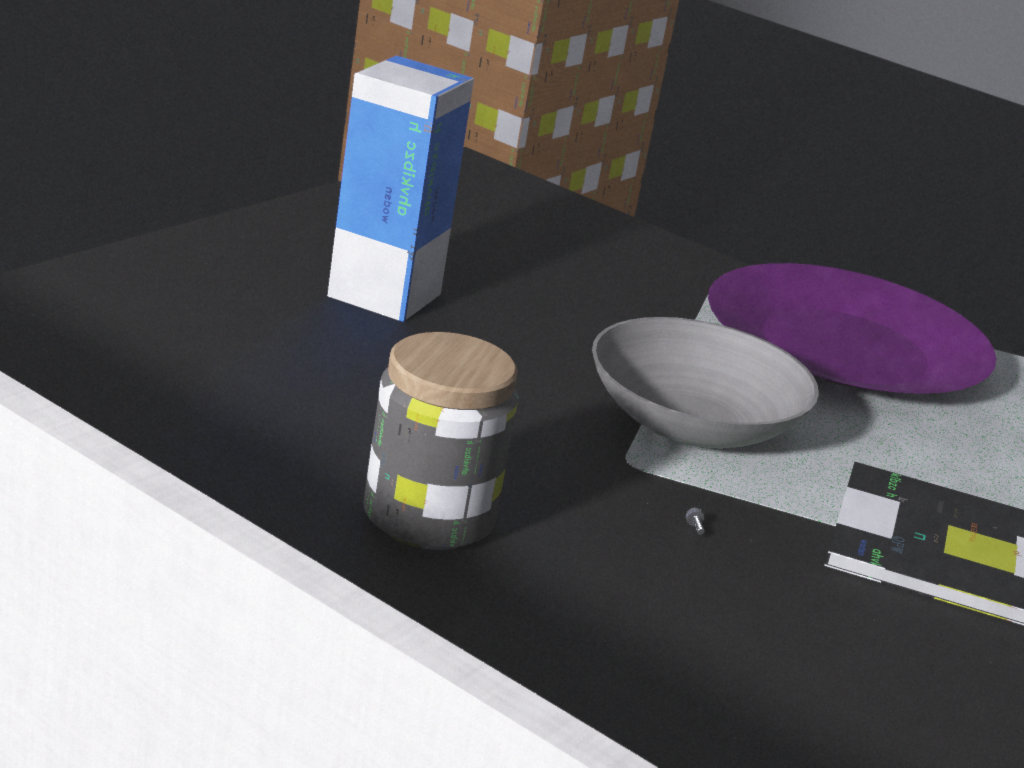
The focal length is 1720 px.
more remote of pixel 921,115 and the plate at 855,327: Pixel 921,115
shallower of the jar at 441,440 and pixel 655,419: The jar at 441,440
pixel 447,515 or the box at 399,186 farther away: The box at 399,186
